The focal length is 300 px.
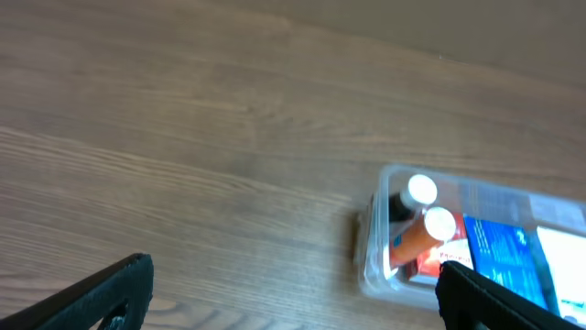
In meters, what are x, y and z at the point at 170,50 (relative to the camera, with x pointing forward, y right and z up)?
(0.500, -0.209, 0.195)

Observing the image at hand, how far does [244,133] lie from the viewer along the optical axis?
435 millimetres

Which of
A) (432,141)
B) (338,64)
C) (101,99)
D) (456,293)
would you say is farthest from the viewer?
(338,64)

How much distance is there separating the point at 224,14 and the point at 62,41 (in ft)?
0.900

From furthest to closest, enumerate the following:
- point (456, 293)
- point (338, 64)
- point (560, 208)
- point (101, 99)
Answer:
point (338, 64), point (101, 99), point (560, 208), point (456, 293)

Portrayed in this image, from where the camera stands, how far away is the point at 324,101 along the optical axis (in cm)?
49.2

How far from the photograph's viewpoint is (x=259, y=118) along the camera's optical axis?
0.454m

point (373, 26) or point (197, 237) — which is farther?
point (373, 26)

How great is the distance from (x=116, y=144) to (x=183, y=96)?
4.65 inches

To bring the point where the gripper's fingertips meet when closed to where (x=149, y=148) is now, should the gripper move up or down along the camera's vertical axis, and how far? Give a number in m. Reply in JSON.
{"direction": "up", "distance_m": 0.057}

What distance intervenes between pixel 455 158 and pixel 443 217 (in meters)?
0.264

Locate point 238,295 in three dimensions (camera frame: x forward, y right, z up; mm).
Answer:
(325, -61, -142)

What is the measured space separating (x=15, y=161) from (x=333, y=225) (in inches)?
15.94

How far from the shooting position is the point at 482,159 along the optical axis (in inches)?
18.89

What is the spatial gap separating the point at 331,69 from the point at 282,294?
0.386m

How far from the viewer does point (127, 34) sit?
0.506m

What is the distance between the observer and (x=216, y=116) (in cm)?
44.3

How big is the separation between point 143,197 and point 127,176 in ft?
0.124

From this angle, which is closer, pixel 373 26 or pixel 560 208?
pixel 560 208

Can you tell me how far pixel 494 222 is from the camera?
15.17 inches

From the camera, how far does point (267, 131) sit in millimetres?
444

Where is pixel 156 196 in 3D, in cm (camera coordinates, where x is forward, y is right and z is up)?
(36.8, -17.2, -3.8)

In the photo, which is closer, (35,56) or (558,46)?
(35,56)

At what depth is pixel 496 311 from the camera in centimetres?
6.8

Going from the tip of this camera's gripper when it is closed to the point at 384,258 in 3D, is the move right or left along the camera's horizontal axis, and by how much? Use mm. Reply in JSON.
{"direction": "right", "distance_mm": 82}

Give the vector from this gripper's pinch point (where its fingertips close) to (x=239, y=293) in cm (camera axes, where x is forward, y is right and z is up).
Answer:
(23.1, -5.9, -10.7)

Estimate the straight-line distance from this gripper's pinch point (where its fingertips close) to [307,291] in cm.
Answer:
26.6
